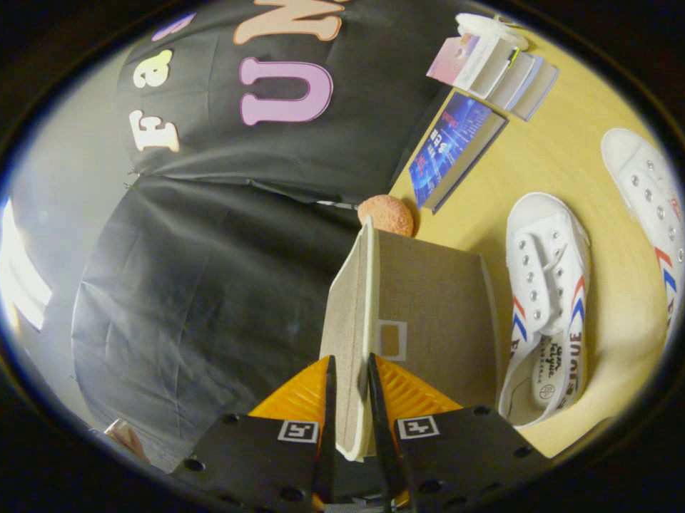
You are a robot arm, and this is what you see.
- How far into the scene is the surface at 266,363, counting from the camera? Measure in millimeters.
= 648
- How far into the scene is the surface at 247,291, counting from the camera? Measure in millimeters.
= 755
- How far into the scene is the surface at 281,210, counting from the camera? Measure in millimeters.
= 921
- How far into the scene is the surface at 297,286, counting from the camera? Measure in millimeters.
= 779
